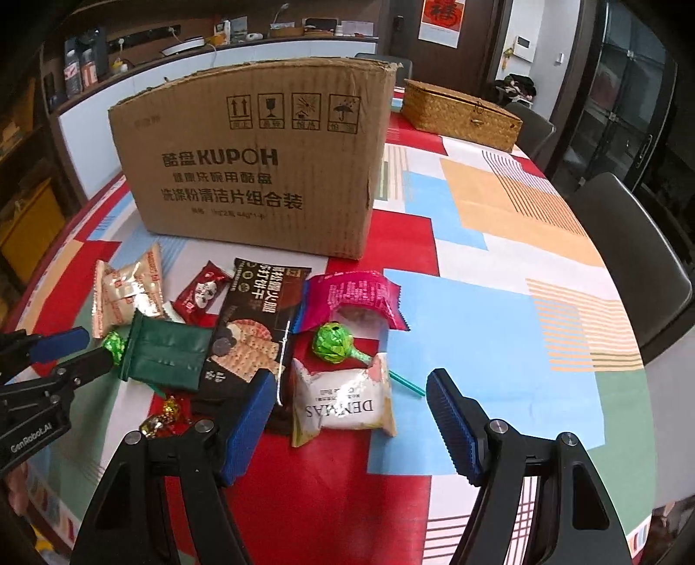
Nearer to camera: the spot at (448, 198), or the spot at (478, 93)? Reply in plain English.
The spot at (448, 198).
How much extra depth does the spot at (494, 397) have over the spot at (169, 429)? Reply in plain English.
Close to 39 mm.
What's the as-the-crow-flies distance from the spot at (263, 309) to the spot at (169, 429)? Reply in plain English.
They're about 102 mm apart.
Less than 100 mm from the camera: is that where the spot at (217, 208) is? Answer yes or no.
No.
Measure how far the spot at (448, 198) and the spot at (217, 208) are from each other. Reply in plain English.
Looks like 259 mm.
